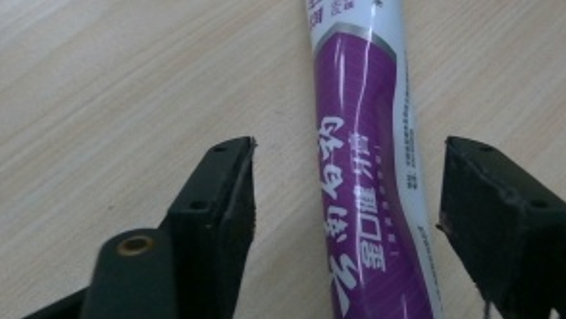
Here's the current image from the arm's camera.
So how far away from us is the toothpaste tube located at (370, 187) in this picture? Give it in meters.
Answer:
Around 0.114m.
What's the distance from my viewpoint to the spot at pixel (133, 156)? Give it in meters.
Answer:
0.151m.
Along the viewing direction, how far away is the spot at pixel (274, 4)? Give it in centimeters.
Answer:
Depth: 17.1cm.
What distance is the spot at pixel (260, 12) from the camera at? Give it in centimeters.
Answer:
It's 17.0cm away.
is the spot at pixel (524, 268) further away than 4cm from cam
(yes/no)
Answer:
yes
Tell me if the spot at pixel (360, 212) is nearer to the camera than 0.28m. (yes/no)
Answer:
yes
